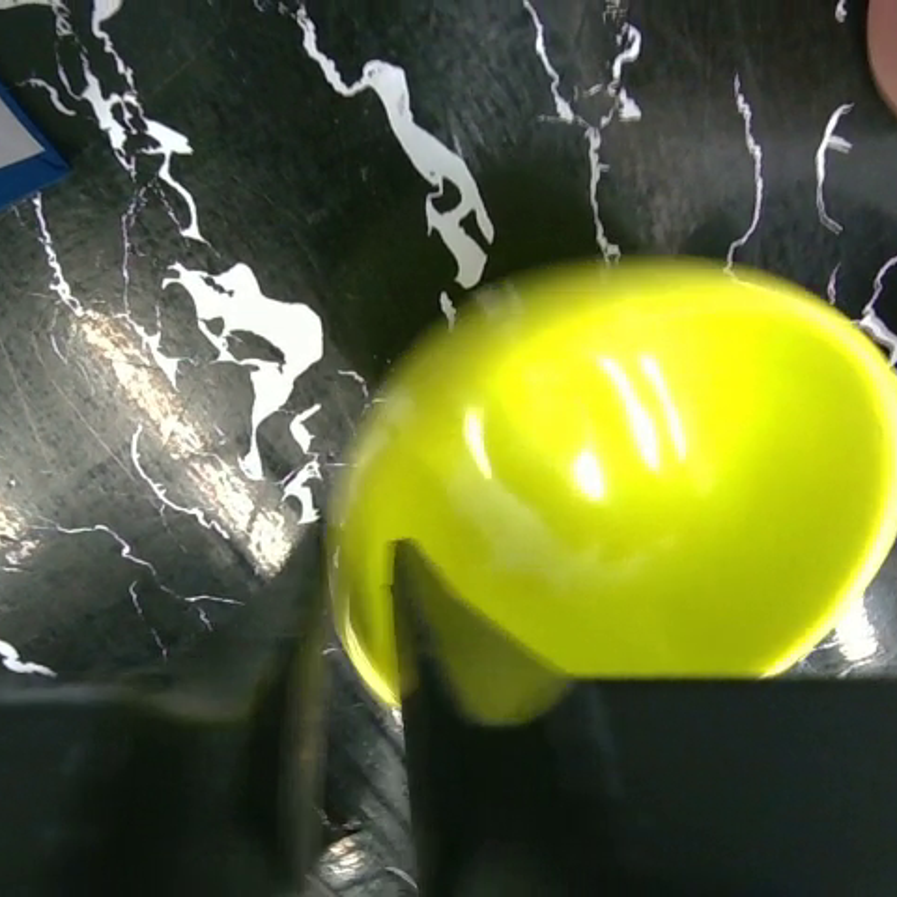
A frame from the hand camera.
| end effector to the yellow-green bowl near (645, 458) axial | 2.7 centimetres |
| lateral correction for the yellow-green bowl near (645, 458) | right |
